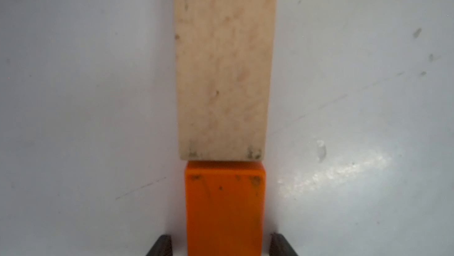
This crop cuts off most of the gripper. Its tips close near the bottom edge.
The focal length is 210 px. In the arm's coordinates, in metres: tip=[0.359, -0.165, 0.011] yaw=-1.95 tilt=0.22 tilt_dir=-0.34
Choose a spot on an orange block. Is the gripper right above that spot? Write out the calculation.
Orange block: at (224, 231)
Where the gripper would land: (221, 247)
Offset right in the image: about 0.000 m
Offset up in the image: about 0.021 m
Image right, in the arm's axes = (cos(yaw), sin(yaw)) = (cos(-1.95), sin(-1.95)) = (-0.370, -0.929)
Image up, in the arm's axes = (-sin(yaw), cos(yaw)) = (0.929, -0.370)
Move = offset right * image right + offset up * image up = 0.000 * (-0.370, -0.929) + 0.021 * (0.929, -0.370) = (0.020, -0.008) m
Target = tip + move = (0.359, -0.165) + (0.020, -0.008) = (0.379, -0.173) m
Length of the move = sqrt(0.020^2 + (-0.008)^2) = 0.022 m
Lined up (within 0.02 m)? 0.022 >= 0.02, so no
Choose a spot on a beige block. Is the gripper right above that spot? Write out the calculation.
Beige block: at (222, 55)
Where the gripper would land: (221, 247)
Offset right in the image: about 0.000 m
Offset up in the image: about 0.078 m
Image right, in the arm's axes = (cos(yaw), sin(yaw)) = (cos(-1.95), sin(-1.95)) = (-0.370, -0.929)
Image up, in the arm's axes = (-sin(yaw), cos(yaw)) = (0.929, -0.370)
Move = offset right * image right + offset up * image up = 0.000 * (-0.370, -0.929) + 0.078 * (0.929, -0.370) = (0.072, -0.029) m
Target = tip + move = (0.359, -0.165) + (0.072, -0.029) = (0.431, -0.194) m
Length of the move = sqrt(0.072^2 + (-0.029)^2) = 0.078 m
Lined up (within 0.02 m)? 0.078 >= 0.02, so no
